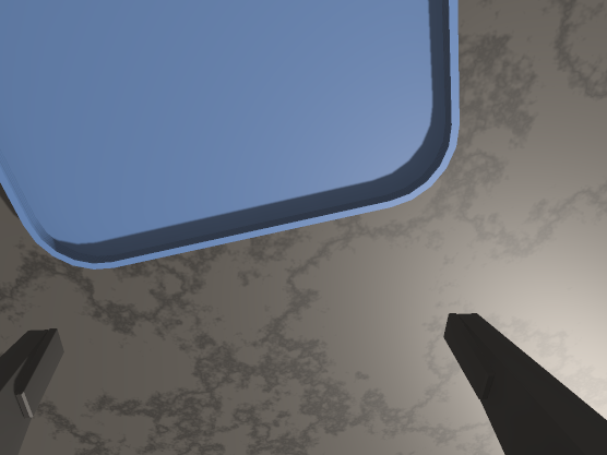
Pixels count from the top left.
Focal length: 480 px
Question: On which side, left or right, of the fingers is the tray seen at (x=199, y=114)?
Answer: left

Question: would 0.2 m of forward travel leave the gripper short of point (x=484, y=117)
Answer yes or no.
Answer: no

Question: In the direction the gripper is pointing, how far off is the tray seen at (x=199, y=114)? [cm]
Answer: 11.4

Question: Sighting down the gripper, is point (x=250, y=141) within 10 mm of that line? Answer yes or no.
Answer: no

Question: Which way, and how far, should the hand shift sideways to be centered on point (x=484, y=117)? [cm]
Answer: 10.9 right

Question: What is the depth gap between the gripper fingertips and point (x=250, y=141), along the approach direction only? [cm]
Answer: 11.4

